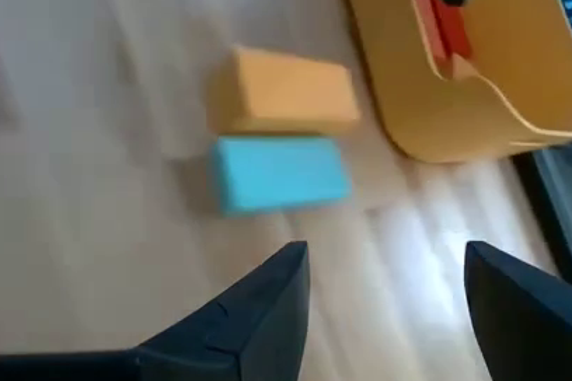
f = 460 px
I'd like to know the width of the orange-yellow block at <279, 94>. roughly 3.2 cm
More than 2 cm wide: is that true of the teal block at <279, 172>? yep
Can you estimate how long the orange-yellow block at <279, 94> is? roughly 6.3 cm
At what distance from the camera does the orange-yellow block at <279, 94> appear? roughly 18.4 cm
